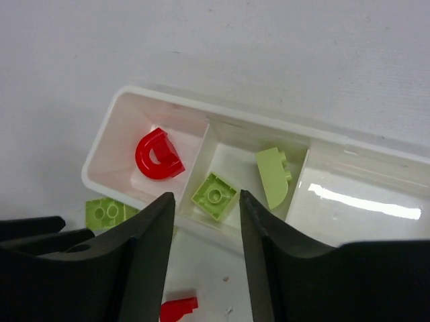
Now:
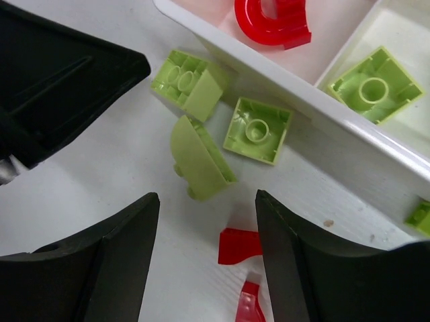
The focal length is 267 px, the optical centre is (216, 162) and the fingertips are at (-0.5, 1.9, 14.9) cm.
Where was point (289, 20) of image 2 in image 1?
[170, 161]
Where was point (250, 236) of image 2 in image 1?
[179, 302]
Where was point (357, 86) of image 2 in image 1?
[207, 194]
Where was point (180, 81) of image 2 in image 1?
[108, 213]
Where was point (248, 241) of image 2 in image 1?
[178, 306]
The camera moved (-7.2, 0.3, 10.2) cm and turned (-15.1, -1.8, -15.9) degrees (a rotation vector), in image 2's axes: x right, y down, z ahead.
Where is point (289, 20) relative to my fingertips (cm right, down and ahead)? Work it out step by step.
In image 1: (170, 161)
Lens distortion: small
With the camera's turn undone = (170, 161) rotated by (15.1, 1.8, 15.9) degrees = (189, 78)
Shift in x = 189 - 289 = -100 px
Pixels from centre = 189 - 216 = -27 px
Depth = (focal length * move right - pixels from centre * move ahead) / shift = (267 * (-7.2) - (-27) * 10.2) / (-100) = (-1922.4 - (-275.4)) / (-100) = -1647 / (-100) = 16.5 cm
Right of the camera: about 4.6 cm
Down from the camera: about -9.0 cm
From the fingertips = (right, down, depth) - fingertips = (4.6, -9.0, 16.5) - (-0.5, 1.9, 14.9) = (5.1, -10.9, 1.6) cm
If I closed now, would that point be between the fingertips? no
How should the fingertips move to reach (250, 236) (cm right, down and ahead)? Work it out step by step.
In image 1: (179, 302)
Lens distortion: small
With the camera's turn undone = (179, 302) rotated by (15.1, 1.8, 15.9) degrees = (166, 209)
Shift in x = 166 - 250 = -84 px
Pixels from centre = 166 - 216 = -50 px
Depth = (focal length * move right - pixels from centre * move ahead) / shift = (267 * (-7.2) - (-50) * 10.2) / (-84) = (-1922.4 - (-510)) / (-84) = -1412.4 / (-84) = 16.8 cm
Right of the camera = (x - centre x) * depth / focal length = (250 - 216) * 16.8 / 267 = 2.1 cm
Down from the camera = (y - centre y) * depth / focal length = (236 - 162) * 16.8 / 267 = 4.7 cm
From the fingertips = (right, down, depth) - fingertips = (2.1, 4.7, 16.8) - (-0.5, 1.9, 14.9) = (2.6, 2.8, 1.9) cm
If I closed now, would that point be between the fingertips? no
